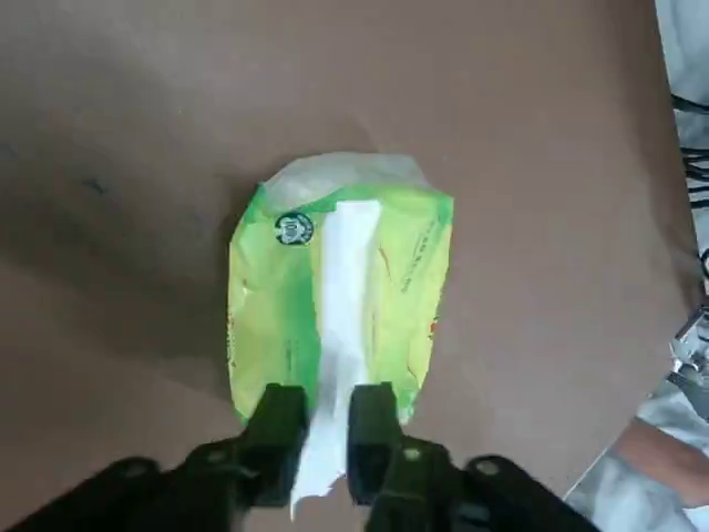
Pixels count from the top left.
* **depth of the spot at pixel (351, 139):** 21 cm.
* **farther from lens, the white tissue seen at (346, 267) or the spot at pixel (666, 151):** The spot at pixel (666, 151).
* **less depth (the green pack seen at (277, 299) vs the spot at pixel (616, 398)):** The green pack seen at (277, 299).
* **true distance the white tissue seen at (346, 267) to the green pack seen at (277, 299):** 4 cm.
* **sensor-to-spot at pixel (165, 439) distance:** 23 cm.
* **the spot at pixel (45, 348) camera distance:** 18 cm.
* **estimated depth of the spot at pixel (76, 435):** 20 cm.
